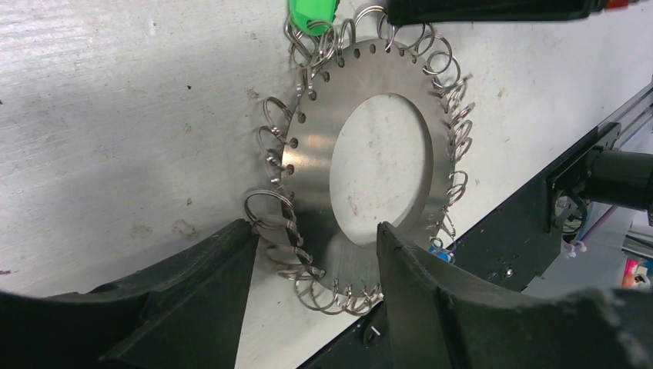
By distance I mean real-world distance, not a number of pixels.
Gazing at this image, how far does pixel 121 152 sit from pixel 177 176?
2.1 cm

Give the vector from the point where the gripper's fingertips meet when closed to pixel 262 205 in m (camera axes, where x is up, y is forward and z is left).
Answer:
(0.009, 0.006, 0.024)

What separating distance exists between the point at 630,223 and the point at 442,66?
67.4 centimetres

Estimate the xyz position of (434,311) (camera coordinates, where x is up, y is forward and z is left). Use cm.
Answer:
(-2.4, 6.6, -2.2)

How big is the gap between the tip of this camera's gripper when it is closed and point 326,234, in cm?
2.0

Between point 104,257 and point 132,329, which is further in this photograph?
point 104,257

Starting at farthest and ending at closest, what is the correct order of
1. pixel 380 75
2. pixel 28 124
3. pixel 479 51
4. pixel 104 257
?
pixel 479 51 > pixel 380 75 > pixel 104 257 > pixel 28 124

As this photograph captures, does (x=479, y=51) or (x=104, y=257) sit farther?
(x=479, y=51)

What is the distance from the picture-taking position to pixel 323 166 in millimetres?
164

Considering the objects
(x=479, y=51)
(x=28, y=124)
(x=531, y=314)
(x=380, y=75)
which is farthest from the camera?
(x=479, y=51)

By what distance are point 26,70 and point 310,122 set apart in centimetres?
9.9

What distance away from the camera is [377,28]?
17.3 centimetres

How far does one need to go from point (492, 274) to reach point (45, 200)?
1.090 feet

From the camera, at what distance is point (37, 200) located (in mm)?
106

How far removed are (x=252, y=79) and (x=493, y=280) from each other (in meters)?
0.293

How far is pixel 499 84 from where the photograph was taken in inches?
9.94

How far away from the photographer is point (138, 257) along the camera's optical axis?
12.8 cm

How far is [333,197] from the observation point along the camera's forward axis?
0.179 m

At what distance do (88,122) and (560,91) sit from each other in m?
0.380

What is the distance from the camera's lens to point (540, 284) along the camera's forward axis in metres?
0.401

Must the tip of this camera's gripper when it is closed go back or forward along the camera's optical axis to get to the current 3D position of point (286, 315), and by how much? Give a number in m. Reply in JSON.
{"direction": "forward", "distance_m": 0.029}

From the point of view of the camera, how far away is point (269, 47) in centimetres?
14.1

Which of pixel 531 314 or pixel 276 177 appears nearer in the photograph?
pixel 531 314

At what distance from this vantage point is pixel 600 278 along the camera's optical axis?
581mm

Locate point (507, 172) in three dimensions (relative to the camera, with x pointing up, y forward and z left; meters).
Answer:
(0.014, 0.292, -0.161)

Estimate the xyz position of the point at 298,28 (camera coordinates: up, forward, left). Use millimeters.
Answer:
(70, 145, 11)

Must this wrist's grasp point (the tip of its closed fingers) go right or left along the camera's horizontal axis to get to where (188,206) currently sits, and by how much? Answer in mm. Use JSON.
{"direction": "left", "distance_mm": 50}
